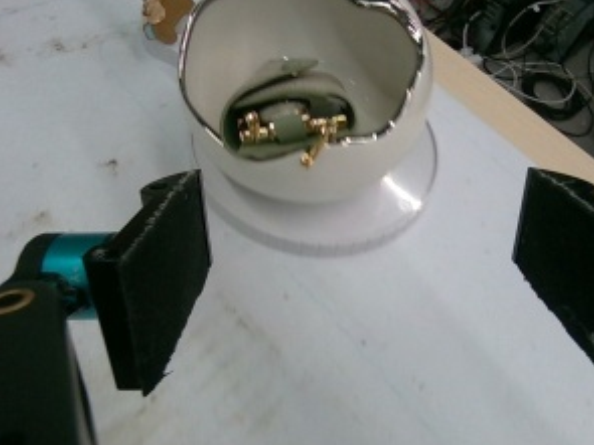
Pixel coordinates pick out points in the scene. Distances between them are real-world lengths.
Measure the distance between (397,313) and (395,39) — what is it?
0.15 m

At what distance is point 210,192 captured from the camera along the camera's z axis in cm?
26.3

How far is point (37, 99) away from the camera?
0.30 metres

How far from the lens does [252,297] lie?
0.803 ft

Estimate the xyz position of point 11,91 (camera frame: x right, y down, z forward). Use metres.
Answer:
(-0.191, -0.088, 0.306)

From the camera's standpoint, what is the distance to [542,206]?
96 mm

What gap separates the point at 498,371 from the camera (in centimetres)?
23.5

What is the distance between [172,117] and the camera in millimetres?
307

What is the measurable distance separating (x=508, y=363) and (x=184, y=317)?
210 millimetres

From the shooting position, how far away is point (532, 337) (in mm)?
248

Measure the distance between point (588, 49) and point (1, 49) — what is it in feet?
5.72

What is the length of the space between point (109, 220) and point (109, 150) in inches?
2.10

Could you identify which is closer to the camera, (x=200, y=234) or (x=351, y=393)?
(x=200, y=234)

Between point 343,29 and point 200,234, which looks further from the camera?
point 343,29

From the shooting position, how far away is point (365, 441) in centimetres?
21.1

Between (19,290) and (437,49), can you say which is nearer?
(19,290)

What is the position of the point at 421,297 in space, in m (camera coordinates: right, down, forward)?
(0.074, 0.044, 0.254)

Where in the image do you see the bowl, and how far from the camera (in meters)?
(305, 91), 0.198 meters
